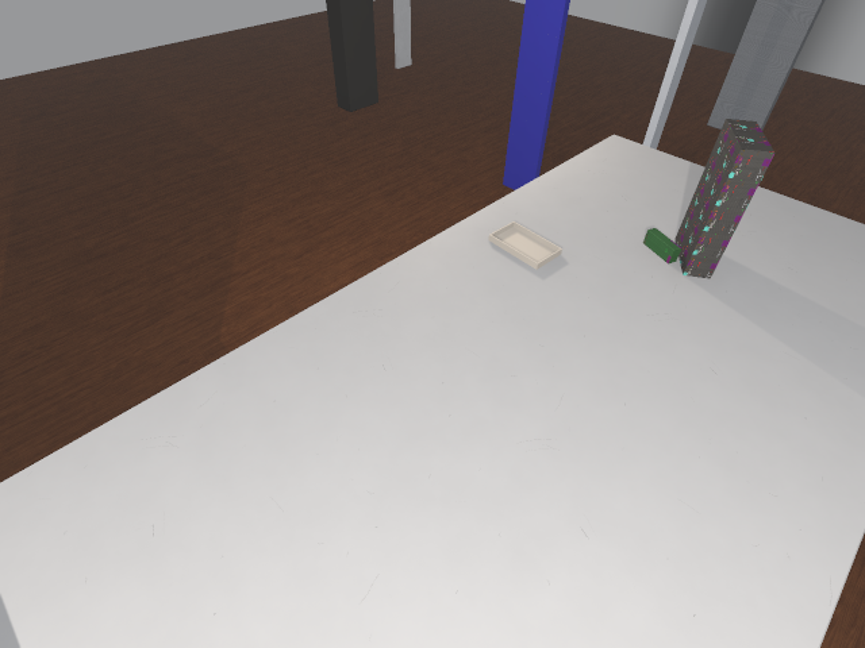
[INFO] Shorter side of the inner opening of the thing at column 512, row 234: 68 millimetres
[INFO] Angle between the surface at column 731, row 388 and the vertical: 90°
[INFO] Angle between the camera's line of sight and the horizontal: 45°
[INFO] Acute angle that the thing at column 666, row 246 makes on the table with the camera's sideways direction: 67°
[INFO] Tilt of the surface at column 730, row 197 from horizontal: 90°
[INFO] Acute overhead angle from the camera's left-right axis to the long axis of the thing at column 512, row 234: 48°
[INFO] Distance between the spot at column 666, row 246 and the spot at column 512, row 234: 292 millimetres
